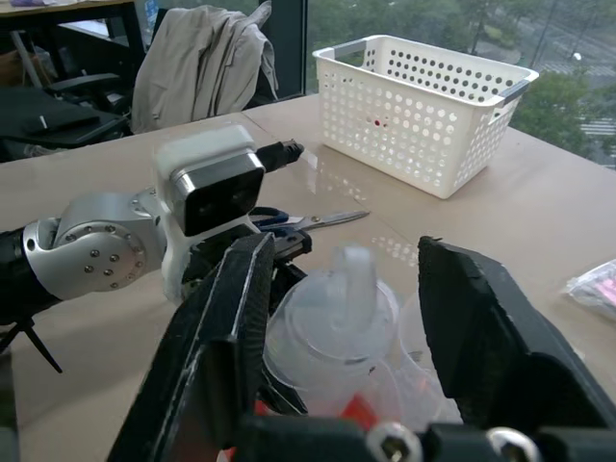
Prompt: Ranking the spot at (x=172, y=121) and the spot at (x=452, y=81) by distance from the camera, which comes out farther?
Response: The spot at (x=172, y=121)

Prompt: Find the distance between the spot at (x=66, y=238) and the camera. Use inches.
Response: About 8.8 inches

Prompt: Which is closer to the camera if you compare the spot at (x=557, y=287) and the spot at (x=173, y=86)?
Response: The spot at (x=557, y=287)

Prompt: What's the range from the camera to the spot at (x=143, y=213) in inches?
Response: About 9.5 inches

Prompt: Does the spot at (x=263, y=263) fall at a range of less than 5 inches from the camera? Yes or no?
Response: Yes

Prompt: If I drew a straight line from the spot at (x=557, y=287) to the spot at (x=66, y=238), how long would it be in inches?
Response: About 16.3 inches

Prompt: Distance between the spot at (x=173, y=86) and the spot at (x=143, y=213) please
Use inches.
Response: About 38.8 inches

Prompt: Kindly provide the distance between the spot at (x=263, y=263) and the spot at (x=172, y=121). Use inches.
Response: About 45.6 inches

